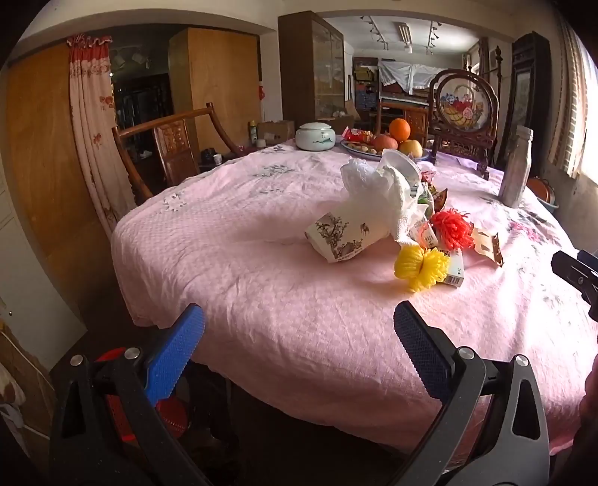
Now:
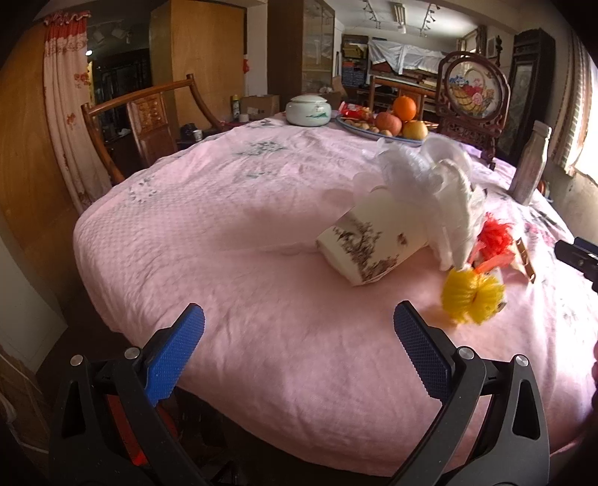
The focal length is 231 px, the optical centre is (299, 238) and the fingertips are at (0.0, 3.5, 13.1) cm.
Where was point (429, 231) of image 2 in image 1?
[388, 222]
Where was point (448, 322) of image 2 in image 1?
[407, 291]
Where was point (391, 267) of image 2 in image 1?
[358, 249]
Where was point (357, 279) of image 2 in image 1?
[331, 256]
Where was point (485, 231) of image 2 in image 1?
[444, 222]
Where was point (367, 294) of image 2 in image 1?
[341, 268]
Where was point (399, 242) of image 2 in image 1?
[362, 230]
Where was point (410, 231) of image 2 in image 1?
[371, 221]
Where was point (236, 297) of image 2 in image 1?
[244, 268]
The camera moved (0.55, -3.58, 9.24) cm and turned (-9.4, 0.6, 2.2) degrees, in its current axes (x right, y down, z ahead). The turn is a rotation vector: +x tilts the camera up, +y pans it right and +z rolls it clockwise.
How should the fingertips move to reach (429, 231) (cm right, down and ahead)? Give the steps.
In image 1: (388, 222)
Lens distortion: too large to triangulate
Depth ≈ 16.1 cm
Right of the camera ≈ 10.2 cm
Down from the camera ≈ -0.6 cm
Offset = (right, down, depth) - fingertips = (10.2, -0.6, 16.1) - (0.0, 3.5, 13.1) = (10.2, -4.1, 3.0) cm
Would closing now pinch that exact spot? no
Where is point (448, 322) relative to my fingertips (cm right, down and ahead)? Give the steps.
In image 1: (407, 291)
Lens distortion: too large to triangulate
Depth ≈ 15.2 cm
Right of the camera ≈ 12.3 cm
Down from the camera ≈ 6.9 cm
Offset = (right, down, depth) - fingertips = (12.3, 6.9, 15.2) - (0.0, 3.5, 13.1) = (12.3, 3.4, 2.1) cm
Would closing now pinch that exact spot? no
